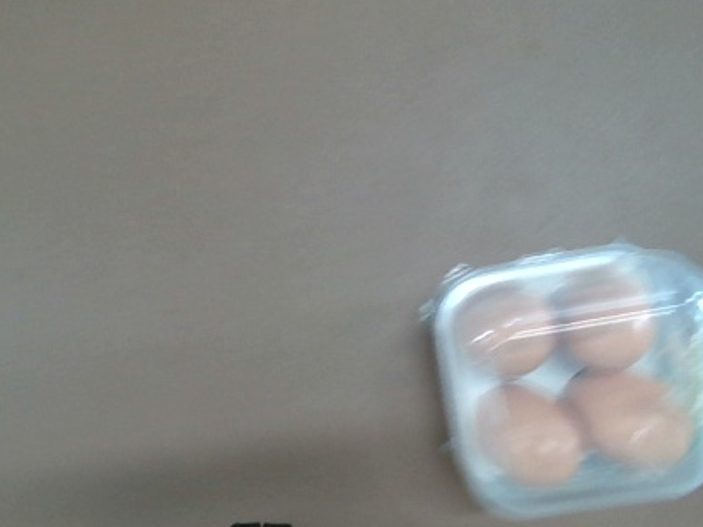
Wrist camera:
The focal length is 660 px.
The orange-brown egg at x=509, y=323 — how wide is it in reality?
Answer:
about 1.6 inches
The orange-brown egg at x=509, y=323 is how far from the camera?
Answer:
about 11.0 inches
